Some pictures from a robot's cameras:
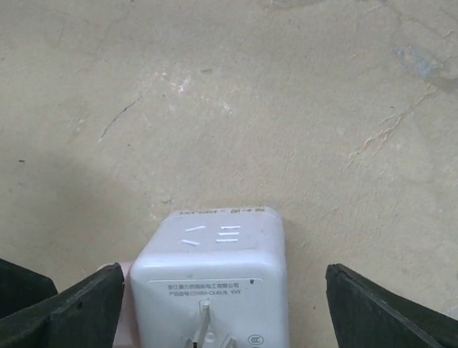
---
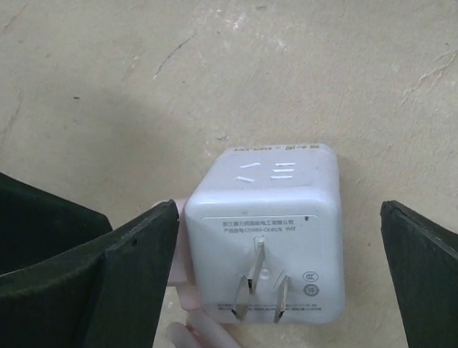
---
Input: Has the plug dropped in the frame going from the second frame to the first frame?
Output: Yes.
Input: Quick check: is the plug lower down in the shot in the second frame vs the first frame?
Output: No.
